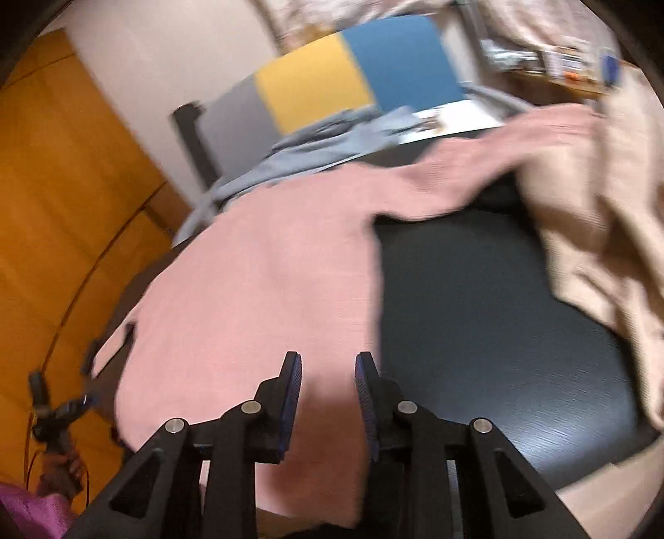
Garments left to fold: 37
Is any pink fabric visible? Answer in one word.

Yes

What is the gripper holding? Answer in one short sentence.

The gripper isn't holding anything.

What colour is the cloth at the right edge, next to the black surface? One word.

Beige

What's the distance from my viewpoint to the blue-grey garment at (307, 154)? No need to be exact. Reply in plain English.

From the lens, the blue-grey garment at (307, 154) is about 78 centimetres away.

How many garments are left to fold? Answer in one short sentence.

There are 37 garments left to fold.

